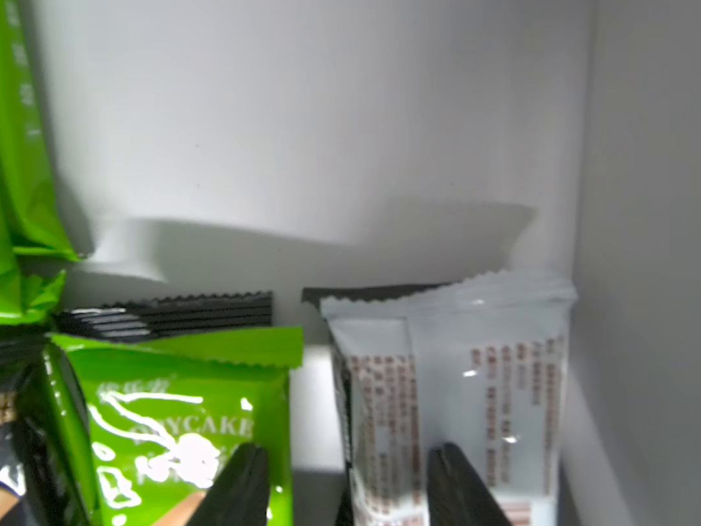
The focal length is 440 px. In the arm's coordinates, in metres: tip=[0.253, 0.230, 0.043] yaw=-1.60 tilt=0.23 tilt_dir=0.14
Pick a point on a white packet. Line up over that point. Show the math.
White packet: pixel (470, 389)
Going straight down, the gripper lands at: (364, 454)
Offset right in the image ~ 0.023 m
Offset up in the image ~ 0.015 m
Image right, in the arm's axes = (cos(yaw), sin(yaw)) = (cos(-1.60), sin(-1.60)) = (-0.029, -1.000)
Image up, in the arm's axes = (-sin(yaw), cos(yaw)) = (1.000, -0.029)
Move = offset right * image right + offset up * image up = 0.023 * (-0.029, -1.000) + 0.015 * (1.000, -0.029) = (0.014, -0.023) m
Target = tip + move = (0.253, 0.230) + (0.014, -0.023) = (0.267, 0.207) m
Length of the move = sqrt(0.014**2 + (-0.023)**2) = 0.027 m
Lined up before the move (within 0.02 m)? 0.027 >= 0.02, so no
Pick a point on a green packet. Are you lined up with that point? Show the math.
Green packet: pixel (172, 430)
Going straight down, the gripper lands at: (364, 454)
Offset right in the image ~ -0.040 m
Offset up in the image ~ 0.008 m
Image right, in the arm's axes = (cos(yaw), sin(yaw)) = (cos(-1.60), sin(-1.60)) = (-0.029, -1.000)
Image up, in the arm's axes = (-sin(yaw), cos(yaw)) = (1.000, -0.029)
Move = offset right * image right + offset up * image up = -0.040 * (-0.029, -1.000) + 0.008 * (1.000, -0.029) = (0.009, 0.040) m
Target = tip + move = (0.253, 0.230) + (0.009, 0.040) = (0.262, 0.270) m
Length of the move = sqrt(0.009**2 + 0.040**2) = 0.041 m
Lined up (within 0.02 m)? 0.041 >= 0.02, so no
